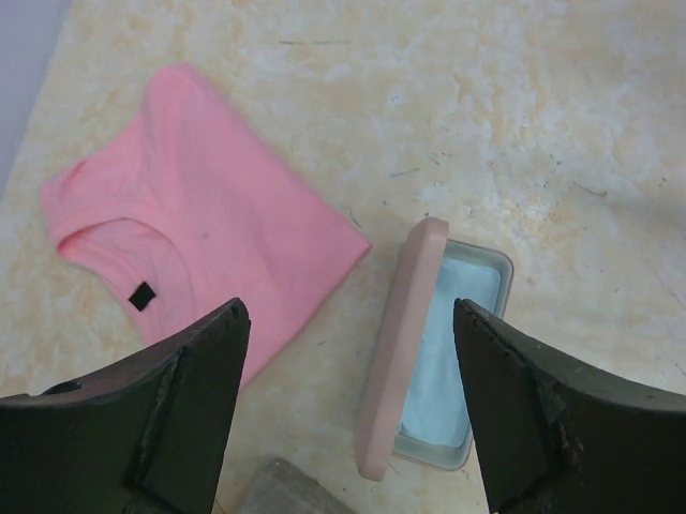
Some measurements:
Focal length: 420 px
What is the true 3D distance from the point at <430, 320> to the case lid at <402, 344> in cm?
8.6 centimetres
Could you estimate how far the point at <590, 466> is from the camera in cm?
6.4 centimetres
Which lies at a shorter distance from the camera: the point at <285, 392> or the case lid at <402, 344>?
the case lid at <402, 344>
